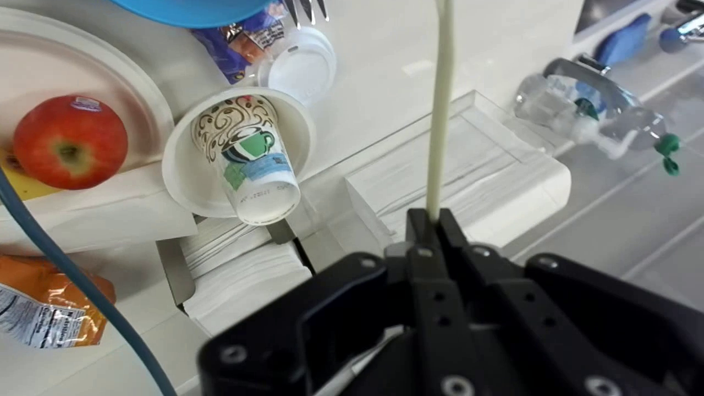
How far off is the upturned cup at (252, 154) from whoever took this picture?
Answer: About 36.3 centimeters.
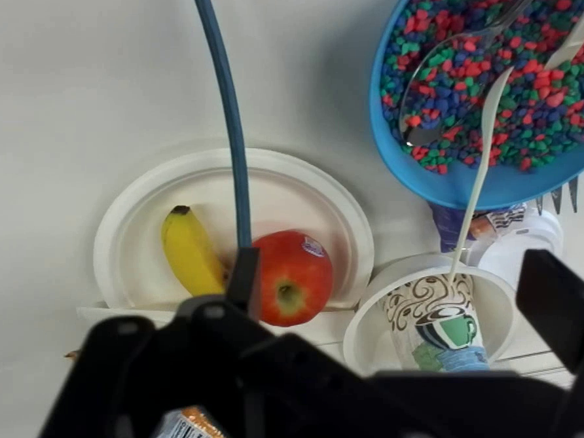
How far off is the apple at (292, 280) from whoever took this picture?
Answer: About 35.0 centimeters.
